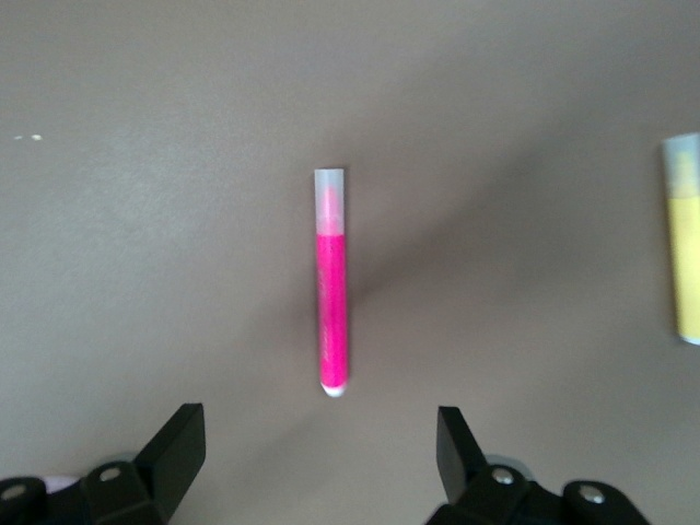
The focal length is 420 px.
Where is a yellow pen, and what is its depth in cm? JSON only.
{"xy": [681, 150], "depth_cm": 24.2}
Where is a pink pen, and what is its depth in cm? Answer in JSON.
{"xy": [329, 179], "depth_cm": 22.9}
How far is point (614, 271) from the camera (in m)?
0.260
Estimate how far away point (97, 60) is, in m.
0.214
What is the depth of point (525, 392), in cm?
27.5
